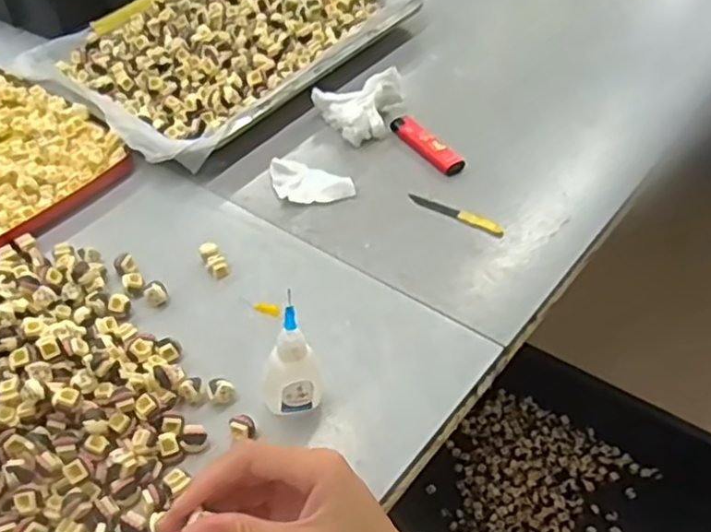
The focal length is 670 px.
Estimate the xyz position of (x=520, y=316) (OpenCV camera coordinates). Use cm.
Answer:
(11.1, 3.8, 47.9)

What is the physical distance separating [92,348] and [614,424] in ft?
3.041

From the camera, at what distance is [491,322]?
47.2 cm

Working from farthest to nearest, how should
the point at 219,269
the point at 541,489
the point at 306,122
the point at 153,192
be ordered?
the point at 541,489, the point at 306,122, the point at 153,192, the point at 219,269

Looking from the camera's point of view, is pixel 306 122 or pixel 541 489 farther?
pixel 541 489

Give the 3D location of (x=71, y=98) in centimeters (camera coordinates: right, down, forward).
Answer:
(-26.0, -15.1, 60.7)

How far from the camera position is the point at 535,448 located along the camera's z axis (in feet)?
3.541

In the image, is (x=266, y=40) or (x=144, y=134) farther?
(x=266, y=40)

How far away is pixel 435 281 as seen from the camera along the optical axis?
0.499 metres

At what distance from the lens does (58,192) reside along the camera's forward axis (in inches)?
20.82

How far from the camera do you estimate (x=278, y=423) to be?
0.401 m

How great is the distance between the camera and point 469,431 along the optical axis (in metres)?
1.108

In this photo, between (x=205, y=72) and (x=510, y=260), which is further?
(x=205, y=72)

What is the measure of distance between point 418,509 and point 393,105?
2.163ft

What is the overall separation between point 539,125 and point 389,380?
311 millimetres

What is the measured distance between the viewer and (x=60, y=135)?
0.567m

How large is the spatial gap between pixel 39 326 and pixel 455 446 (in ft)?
2.683

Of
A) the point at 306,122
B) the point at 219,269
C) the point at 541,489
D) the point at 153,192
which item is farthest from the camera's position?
the point at 541,489

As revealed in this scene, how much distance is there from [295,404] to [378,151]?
0.926ft

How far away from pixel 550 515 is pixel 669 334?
50.60 inches

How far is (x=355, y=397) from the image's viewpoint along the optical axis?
1.373 ft

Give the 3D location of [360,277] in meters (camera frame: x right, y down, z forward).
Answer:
(0.002, 0.010, 0.495)

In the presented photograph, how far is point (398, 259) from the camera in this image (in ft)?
1.679
